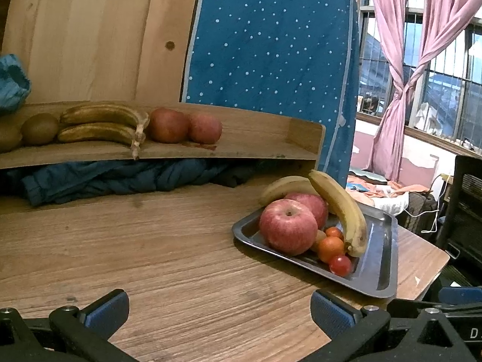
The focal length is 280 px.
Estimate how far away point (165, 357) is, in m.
0.171
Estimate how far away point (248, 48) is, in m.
0.518
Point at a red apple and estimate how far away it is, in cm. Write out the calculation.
Position in the image: (288, 226)
Endpoints: (261, 213), (315, 239)
Apparent size = √((315 − 261)² + (239 − 213)²) = 60 px
Physical size ≈ 6.5 cm
Distance from the camera = focal length × physical size ÷ apparent size = 280 × 6.5 ÷ 60 = 30.3 cm
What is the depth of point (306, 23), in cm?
52.3
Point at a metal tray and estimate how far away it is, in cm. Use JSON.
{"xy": [374, 276], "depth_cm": 29.4}
